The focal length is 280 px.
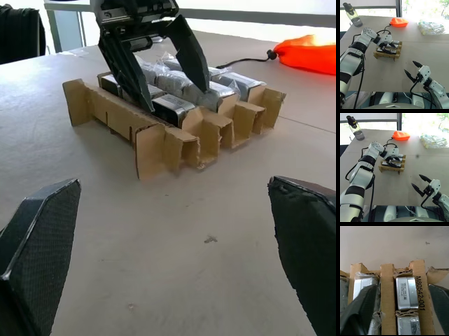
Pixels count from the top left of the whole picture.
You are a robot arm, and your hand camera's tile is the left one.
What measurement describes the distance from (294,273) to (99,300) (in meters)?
0.100

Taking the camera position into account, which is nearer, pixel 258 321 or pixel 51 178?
pixel 258 321

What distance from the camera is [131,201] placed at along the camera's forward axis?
20.8 cm

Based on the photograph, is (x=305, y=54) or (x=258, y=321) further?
(x=305, y=54)

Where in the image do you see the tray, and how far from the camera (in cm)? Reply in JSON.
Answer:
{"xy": [109, 112], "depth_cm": 28.2}

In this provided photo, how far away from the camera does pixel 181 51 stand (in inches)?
10.32

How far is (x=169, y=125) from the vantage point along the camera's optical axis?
23.6 cm

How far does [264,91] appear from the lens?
288mm

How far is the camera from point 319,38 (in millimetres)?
471

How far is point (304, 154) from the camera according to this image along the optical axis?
260mm

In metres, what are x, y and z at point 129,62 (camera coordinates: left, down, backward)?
(0.033, -0.089, -0.231)

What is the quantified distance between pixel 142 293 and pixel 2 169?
17.9 centimetres

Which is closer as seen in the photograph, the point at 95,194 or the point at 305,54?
the point at 95,194

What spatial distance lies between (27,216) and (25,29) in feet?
3.795

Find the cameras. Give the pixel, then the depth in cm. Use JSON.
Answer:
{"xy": [171, 105], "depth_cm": 24.4}

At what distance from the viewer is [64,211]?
0.271 feet

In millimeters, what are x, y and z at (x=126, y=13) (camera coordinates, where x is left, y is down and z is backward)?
(36, -133, -234)

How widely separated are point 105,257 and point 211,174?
0.377 feet

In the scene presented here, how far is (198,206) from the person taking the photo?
20.6 centimetres
